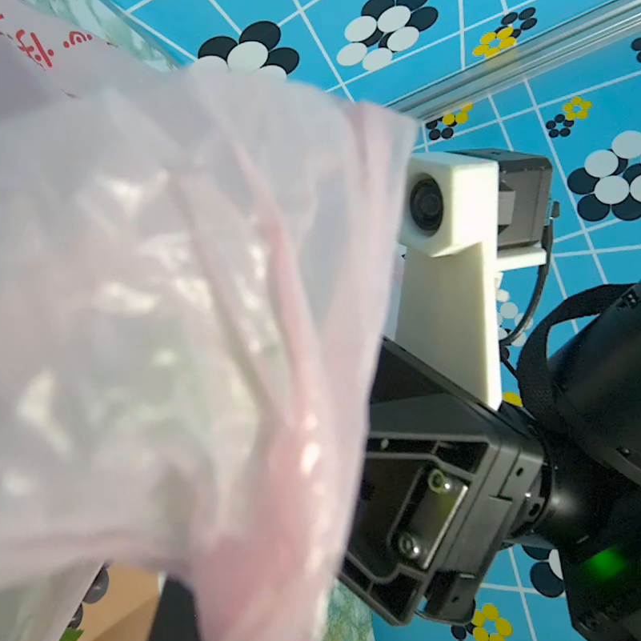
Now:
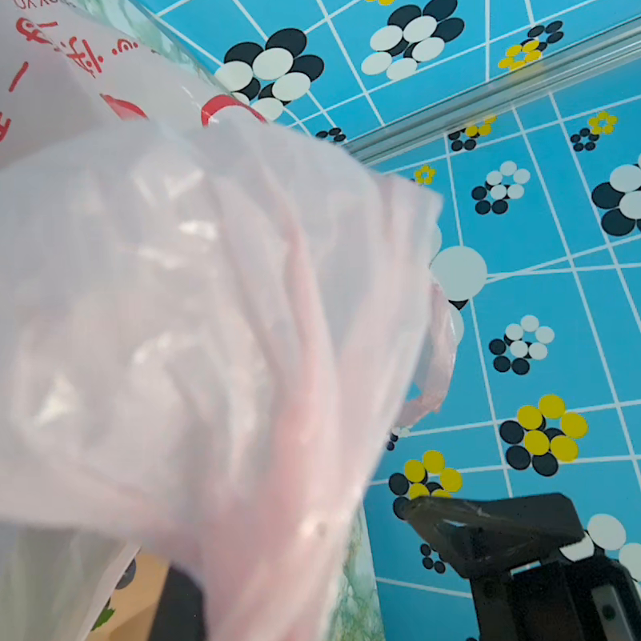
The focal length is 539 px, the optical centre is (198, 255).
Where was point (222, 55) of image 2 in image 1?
[195, 50]
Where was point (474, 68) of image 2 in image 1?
[450, 56]
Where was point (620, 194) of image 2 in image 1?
[595, 180]
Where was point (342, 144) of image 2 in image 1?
hidden
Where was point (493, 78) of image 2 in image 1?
[468, 65]
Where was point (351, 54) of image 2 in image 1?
[326, 45]
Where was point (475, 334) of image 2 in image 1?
hidden
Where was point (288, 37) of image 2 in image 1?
[262, 30]
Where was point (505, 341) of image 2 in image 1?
hidden
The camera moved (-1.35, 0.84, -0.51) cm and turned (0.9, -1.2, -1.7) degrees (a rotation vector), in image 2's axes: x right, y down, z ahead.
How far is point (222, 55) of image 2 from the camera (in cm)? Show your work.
Same point in image 1: (195, 50)
Lens distortion: small, but non-square pixels can throw off triangulation
Depth by eye ≈ 70.5 cm
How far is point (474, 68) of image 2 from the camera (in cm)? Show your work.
Same point in image 1: (450, 56)
Lens distortion: small, but non-square pixels can throw off triangulation
Depth by eye ≈ 76.8 cm
